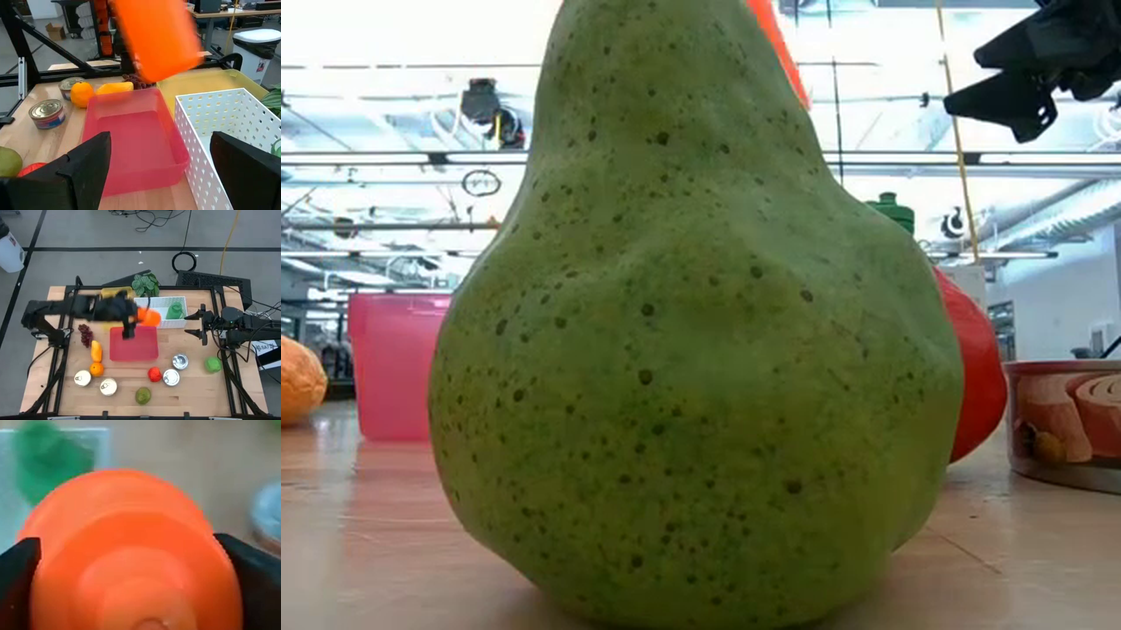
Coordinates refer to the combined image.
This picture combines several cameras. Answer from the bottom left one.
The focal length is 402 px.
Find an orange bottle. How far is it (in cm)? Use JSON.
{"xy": [135, 581], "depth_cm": 7.5}
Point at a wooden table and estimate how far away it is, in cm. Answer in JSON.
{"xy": [208, 450], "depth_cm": 53.5}
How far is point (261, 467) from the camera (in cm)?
50.4
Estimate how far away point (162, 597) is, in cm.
7.3
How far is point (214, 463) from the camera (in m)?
0.522
